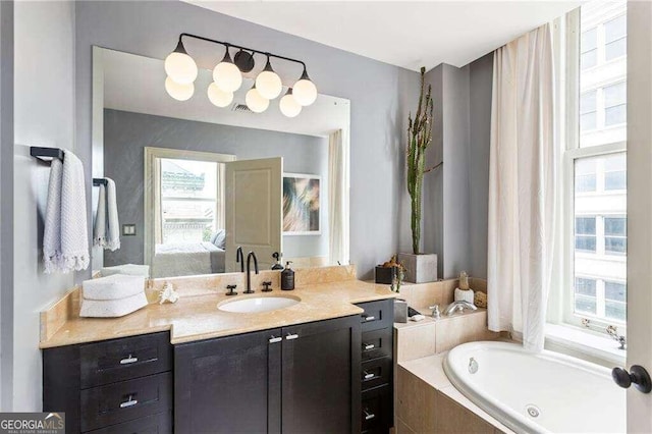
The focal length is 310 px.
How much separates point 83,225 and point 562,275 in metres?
2.71

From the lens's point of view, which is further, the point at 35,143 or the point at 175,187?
the point at 175,187

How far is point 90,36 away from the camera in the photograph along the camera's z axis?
159 cm

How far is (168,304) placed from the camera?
1.65 metres

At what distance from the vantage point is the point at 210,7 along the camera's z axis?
1.84m

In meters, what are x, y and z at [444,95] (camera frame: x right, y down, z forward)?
(0.96, -0.99, 2.49)

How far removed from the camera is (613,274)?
183 centimetres

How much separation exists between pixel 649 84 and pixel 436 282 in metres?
1.84

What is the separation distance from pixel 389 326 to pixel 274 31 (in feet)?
6.74

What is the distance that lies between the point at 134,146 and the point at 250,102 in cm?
72

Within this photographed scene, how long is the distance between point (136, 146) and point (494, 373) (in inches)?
102

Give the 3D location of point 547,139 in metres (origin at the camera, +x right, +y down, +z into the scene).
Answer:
(1.43, -0.50, 1.99)

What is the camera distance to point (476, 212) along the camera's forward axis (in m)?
2.56

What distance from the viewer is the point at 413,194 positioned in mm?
2408

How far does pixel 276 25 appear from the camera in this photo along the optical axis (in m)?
2.01

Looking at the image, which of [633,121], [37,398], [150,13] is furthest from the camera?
[150,13]

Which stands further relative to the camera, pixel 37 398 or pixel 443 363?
pixel 443 363

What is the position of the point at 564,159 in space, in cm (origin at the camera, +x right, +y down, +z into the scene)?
(159, -38, 204)

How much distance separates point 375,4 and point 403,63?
0.78 m

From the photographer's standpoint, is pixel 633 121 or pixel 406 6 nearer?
pixel 633 121

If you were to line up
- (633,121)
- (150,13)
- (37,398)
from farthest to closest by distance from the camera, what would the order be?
(150,13)
(37,398)
(633,121)

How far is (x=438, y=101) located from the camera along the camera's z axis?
99.3 inches

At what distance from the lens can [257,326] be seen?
4.57 feet
